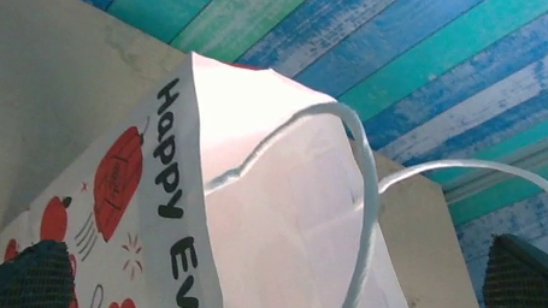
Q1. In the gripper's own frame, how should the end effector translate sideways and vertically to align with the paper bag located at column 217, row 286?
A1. 21 millimetres to the left and 62 millimetres down

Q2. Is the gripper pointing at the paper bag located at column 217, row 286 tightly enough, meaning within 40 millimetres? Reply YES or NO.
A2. NO

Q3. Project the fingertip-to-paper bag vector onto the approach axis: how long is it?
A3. roughly 47 millimetres

